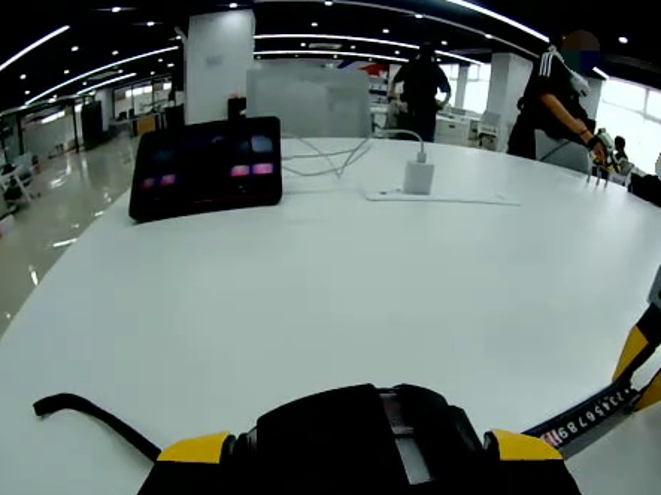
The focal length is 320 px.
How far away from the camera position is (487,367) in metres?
0.19

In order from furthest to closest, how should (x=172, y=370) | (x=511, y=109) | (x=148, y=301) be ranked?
(x=511, y=109), (x=148, y=301), (x=172, y=370)

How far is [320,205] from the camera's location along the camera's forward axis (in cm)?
46.1

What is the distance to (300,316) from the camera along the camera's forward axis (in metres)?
0.24

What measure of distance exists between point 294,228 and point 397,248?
0.13 meters

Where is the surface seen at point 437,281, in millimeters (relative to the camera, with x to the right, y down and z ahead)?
(102, 31, 288)

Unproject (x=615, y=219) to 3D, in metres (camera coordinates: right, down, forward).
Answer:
(0.733, -0.109, 0.578)

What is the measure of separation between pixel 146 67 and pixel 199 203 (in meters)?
5.73

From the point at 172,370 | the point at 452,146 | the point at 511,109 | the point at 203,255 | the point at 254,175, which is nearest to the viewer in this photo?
the point at 172,370

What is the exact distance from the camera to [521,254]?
35.0 cm

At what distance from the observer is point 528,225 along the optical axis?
0.44 m

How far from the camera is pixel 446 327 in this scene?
0.23 metres

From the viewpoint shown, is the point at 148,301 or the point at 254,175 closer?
the point at 148,301

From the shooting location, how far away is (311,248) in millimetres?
341

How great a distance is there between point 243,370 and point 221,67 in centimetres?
512.4

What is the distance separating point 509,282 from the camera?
29.0cm

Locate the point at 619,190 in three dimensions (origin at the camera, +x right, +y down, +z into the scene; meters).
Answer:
(1.481, -0.382, 1.122)

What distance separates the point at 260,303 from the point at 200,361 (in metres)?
0.07

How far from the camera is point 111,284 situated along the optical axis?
0.929 ft

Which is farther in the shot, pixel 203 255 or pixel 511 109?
pixel 511 109

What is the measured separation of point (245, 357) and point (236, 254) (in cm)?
14.8

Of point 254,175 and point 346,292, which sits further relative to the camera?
point 254,175

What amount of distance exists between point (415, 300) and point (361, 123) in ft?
3.21
